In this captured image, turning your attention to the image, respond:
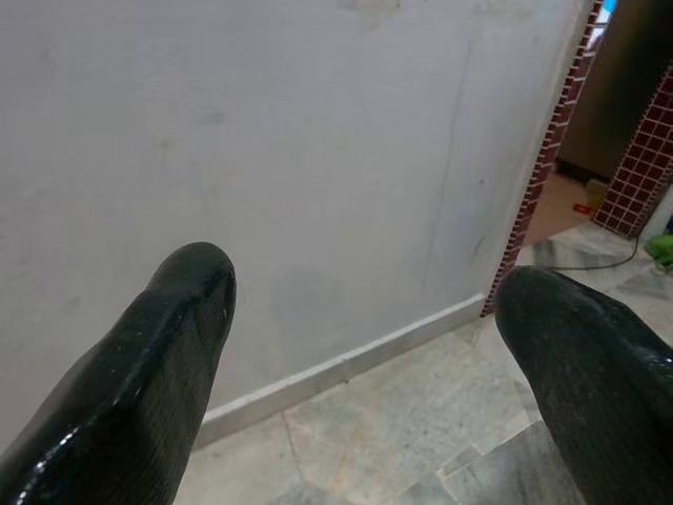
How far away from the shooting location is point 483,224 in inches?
42.52

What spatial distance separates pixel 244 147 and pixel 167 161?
0.359ft

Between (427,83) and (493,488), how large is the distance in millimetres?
823

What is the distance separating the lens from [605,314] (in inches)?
2.85

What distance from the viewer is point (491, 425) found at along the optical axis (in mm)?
1008

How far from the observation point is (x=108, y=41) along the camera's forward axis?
47.0cm

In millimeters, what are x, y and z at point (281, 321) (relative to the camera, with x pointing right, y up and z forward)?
(-112, -138, 860)

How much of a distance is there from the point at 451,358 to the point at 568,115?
26.54 inches

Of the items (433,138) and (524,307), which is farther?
(433,138)

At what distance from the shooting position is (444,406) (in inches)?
40.96

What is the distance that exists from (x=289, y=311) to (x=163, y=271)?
2.561ft

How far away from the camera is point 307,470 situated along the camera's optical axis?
2.926ft

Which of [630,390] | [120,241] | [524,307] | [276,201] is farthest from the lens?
[276,201]

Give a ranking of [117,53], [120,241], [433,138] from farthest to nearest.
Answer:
[433,138], [120,241], [117,53]

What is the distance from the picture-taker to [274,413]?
3.231ft

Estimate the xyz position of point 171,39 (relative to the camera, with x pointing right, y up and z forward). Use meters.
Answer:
(-0.195, 0.252, 0.503)

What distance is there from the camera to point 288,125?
0.645 meters

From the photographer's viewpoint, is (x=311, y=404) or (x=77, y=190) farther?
(x=311, y=404)

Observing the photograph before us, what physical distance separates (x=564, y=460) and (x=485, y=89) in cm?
88.3

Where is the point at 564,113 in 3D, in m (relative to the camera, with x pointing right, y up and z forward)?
(0.521, 0.321, 0.973)

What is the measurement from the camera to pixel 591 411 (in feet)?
0.230

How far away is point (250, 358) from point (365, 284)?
0.945 ft

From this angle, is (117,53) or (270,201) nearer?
(117,53)
